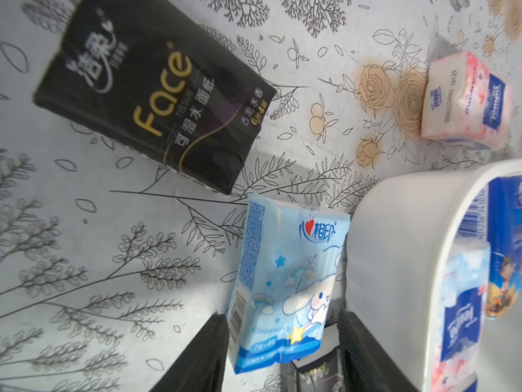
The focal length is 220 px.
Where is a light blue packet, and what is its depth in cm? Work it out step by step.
Position in the image: (291, 278)
Endpoints: (266, 367), (300, 206)
Size in pixels = sqrt((300 - 266)^2 + (367 - 206)^2) = 165 px
True size ≈ 7.1 cm
Distance from the camera = focal length * true size / size in pixels = 220 * 7.1 / 165 = 9.5 cm
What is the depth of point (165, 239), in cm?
10.0
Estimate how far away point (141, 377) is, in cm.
10.3
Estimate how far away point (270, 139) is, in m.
0.12
